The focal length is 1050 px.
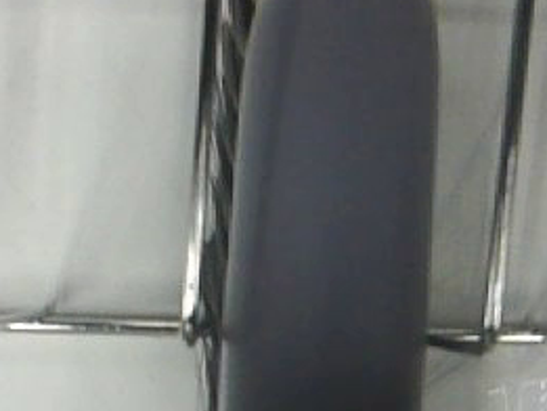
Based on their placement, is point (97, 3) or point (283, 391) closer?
point (283, 391)

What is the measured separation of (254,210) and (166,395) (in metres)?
0.114

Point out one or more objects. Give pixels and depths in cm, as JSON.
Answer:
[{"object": "brush", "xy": [313, 334], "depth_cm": 13.8}]

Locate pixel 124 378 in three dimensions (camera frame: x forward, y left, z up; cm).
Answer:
(24.6, 3.5, -4.1)

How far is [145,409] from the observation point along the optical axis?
9.68 inches

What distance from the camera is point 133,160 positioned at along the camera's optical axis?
0.245 metres

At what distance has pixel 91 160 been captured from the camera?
0.802 feet

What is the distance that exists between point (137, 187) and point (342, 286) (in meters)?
0.114

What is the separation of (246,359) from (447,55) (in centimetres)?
13.1

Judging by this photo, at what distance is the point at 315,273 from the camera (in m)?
0.139

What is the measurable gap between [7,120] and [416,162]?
0.128m

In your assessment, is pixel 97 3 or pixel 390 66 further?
pixel 97 3

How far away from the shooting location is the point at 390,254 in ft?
0.464

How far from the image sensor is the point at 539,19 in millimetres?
252

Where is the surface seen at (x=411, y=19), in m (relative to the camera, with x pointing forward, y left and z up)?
(0.153, -0.020, 0.026)

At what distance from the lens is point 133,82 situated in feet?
0.804

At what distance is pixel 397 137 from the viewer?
0.482 ft
